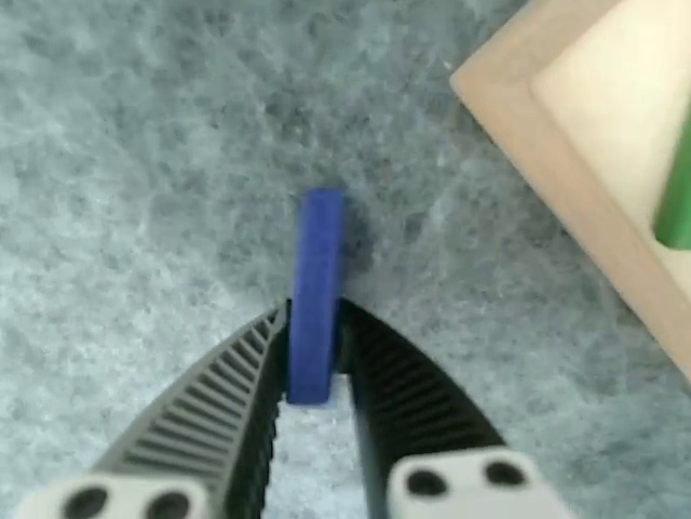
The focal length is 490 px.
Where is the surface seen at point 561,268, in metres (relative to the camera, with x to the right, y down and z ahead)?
(0.055, 0.004, 0.120)

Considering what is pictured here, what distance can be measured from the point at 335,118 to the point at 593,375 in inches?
3.96

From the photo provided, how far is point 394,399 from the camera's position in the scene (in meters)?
0.092

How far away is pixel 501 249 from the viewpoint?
0.385 feet

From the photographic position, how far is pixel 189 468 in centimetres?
7.7

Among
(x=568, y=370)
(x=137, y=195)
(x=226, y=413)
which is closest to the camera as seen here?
(x=226, y=413)

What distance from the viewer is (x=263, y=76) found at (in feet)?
0.322

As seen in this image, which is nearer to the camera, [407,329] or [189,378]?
[189,378]

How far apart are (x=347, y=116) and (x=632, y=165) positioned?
0.063 m

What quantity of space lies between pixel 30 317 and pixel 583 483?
0.173 metres

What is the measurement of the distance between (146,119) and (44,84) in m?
0.021

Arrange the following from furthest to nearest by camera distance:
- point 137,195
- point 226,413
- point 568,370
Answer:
1. point 568,370
2. point 137,195
3. point 226,413

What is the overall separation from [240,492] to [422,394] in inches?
1.44

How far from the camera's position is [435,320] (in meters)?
0.128

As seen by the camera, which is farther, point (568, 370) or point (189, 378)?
point (568, 370)

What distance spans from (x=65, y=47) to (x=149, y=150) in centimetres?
2.5

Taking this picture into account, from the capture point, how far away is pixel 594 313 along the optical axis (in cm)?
12.6

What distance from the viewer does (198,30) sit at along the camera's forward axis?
95mm

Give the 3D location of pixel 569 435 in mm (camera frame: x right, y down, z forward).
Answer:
(70, 54, 148)

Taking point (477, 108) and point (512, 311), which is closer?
point (477, 108)

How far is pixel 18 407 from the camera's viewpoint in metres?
0.148

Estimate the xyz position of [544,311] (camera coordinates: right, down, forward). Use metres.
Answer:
(0.054, 0.015, 0.126)

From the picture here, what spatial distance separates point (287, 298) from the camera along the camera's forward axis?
0.401 ft
